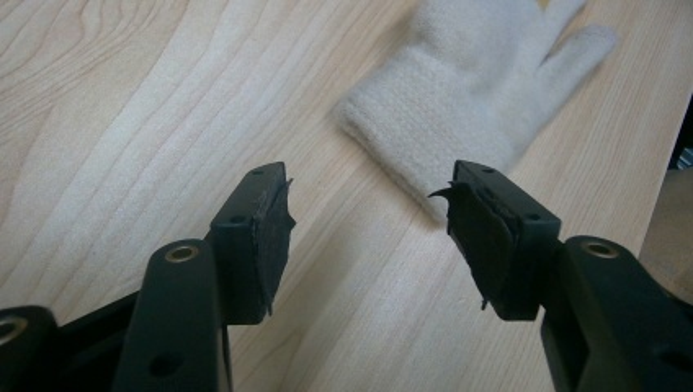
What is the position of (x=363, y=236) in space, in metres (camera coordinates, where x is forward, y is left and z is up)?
(0.155, -0.007, -0.017)

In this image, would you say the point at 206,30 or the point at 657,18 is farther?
the point at 657,18

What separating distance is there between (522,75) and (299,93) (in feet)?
0.42

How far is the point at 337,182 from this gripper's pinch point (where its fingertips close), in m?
0.05

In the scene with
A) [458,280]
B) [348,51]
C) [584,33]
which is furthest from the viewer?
[584,33]

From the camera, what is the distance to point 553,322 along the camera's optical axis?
73 mm

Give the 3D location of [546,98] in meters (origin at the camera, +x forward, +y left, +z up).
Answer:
(0.198, -0.112, 0.055)

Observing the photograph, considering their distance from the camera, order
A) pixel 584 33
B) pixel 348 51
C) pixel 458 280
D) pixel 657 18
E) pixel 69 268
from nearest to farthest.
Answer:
pixel 69 268
pixel 458 280
pixel 348 51
pixel 584 33
pixel 657 18

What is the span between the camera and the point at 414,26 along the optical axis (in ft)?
0.59

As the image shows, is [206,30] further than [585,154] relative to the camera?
No

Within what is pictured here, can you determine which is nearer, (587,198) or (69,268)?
(69,268)

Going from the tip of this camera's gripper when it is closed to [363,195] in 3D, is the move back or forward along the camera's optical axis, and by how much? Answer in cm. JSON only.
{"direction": "forward", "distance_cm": 5.2}

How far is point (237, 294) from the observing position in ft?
0.26

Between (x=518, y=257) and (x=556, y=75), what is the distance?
0.573ft

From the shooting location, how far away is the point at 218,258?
0.08 metres

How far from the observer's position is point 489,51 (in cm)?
19.1

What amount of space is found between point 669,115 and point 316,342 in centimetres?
24.8

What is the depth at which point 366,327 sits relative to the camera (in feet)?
0.47

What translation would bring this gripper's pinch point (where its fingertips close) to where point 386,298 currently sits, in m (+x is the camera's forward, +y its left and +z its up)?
(0.042, -0.012, -0.048)

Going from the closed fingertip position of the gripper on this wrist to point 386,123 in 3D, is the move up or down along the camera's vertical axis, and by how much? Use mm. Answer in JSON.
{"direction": "up", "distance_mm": 29}

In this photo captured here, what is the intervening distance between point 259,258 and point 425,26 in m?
0.15

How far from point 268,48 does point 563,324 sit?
0.527ft

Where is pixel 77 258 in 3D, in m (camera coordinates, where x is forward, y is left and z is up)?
(0.130, 0.099, -0.023)

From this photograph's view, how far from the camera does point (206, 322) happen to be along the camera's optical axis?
0.06 metres

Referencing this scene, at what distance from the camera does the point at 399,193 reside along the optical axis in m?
0.16

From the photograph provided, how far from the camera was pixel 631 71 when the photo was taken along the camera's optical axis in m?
0.22

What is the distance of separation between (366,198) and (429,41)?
85 mm
